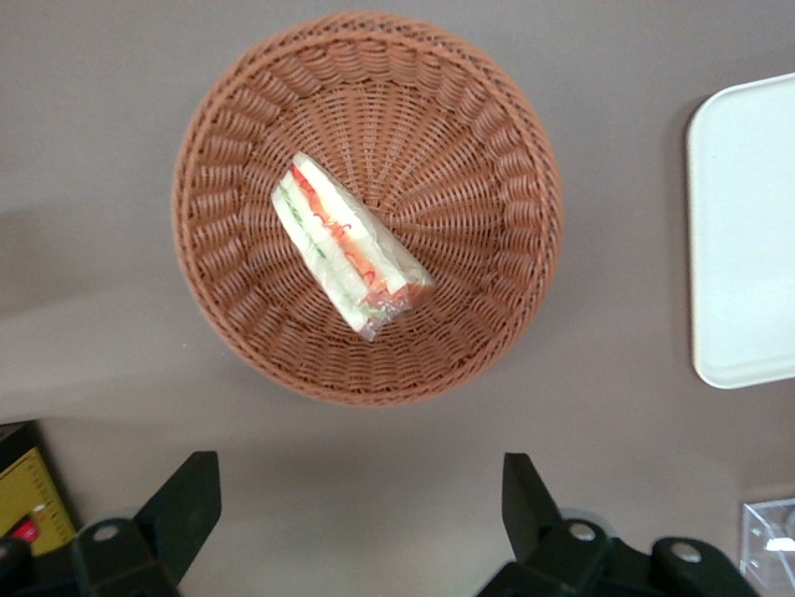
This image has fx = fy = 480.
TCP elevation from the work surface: 27 cm
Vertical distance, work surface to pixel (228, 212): 2 cm
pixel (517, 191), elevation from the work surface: 3 cm
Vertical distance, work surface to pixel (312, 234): 7 cm
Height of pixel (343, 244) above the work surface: 9 cm
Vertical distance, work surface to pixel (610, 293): 0 cm
